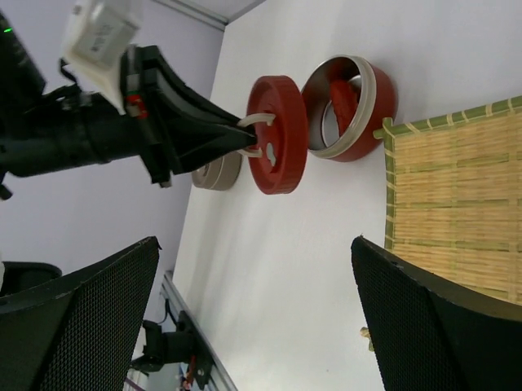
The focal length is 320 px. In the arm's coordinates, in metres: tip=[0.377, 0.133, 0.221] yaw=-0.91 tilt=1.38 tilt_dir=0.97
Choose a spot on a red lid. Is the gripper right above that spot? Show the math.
Red lid: pixel (278, 171)
Going straight down, the gripper lands at: (466, 269)
Gap right in the picture ≈ -0.090 m
Gap up in the picture ≈ 0.090 m
Picture right, in the arm's axes = (cos(yaw), sin(yaw)) = (cos(-0.91), sin(-0.91)) = (0.614, -0.790)
Picture up, in the arm's axes = (-sin(yaw), cos(yaw)) = (0.790, 0.614)
Move = gap right × picture right + gap up × picture up = -0.090 × (0.614, -0.790) + 0.090 × (0.790, 0.614) = (0.016, 0.126) m
Target = tip + move = (0.377, 0.133) + (0.016, 0.126) = (0.393, 0.259) m
Distance to move = √(0.016² + 0.126²) = 0.127 m
Lined up (within 0.02 m)? 0.127 ≥ 0.02, so no
